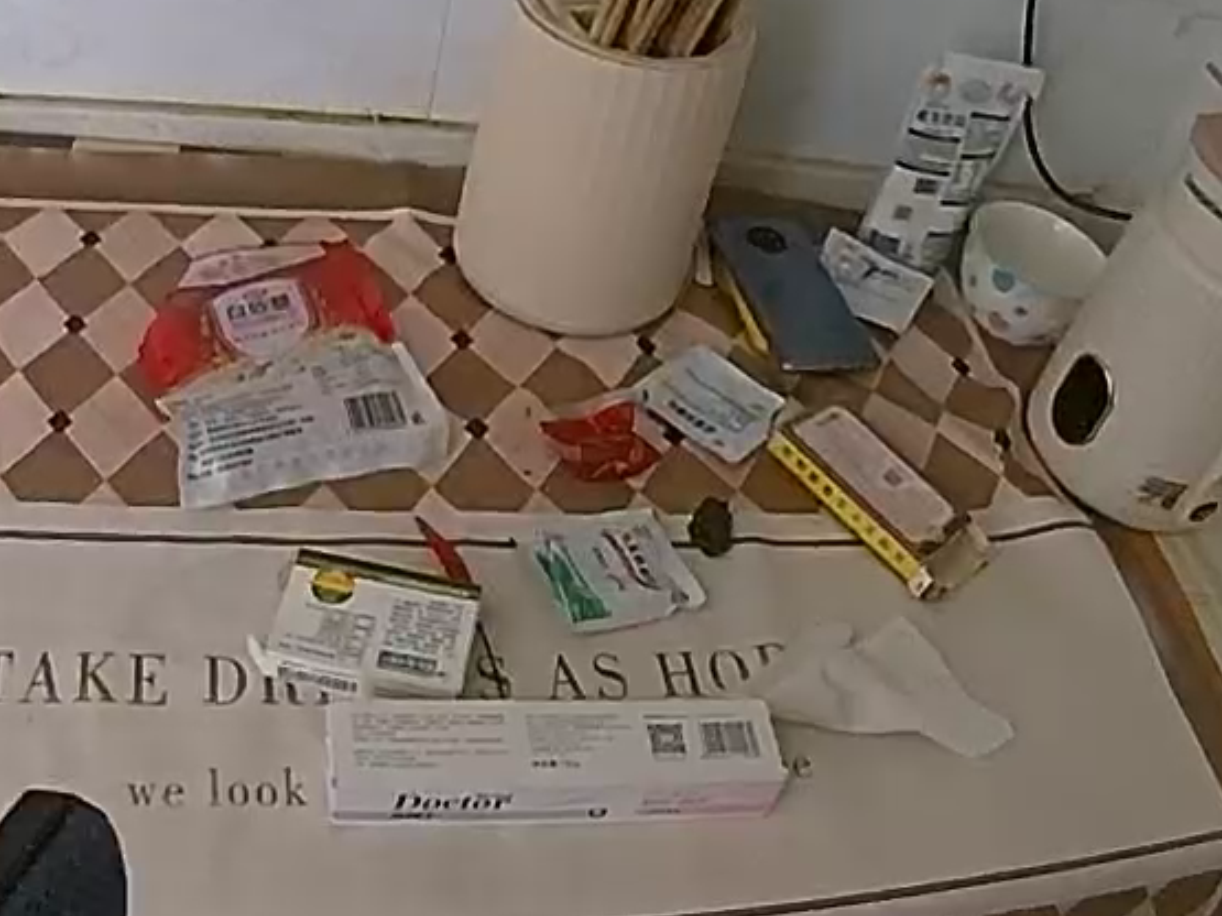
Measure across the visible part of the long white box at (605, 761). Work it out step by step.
Real size ≈ 21.2 cm
Edge pixels: (326, 761), (784, 761)
Apparent size = 784 − 326 = 458 px
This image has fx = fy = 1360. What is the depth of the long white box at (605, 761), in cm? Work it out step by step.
Distance from the camera = focal length × real size / apparent size = 1360 × 21.2 / 458 = 63.0 cm
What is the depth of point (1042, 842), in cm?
65.0
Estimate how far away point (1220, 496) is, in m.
0.833
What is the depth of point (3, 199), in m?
0.803
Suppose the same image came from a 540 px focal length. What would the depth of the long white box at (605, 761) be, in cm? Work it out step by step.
Distance from the camera = focal length × real size / apparent size = 540 × 21.2 / 458 = 25.0 cm
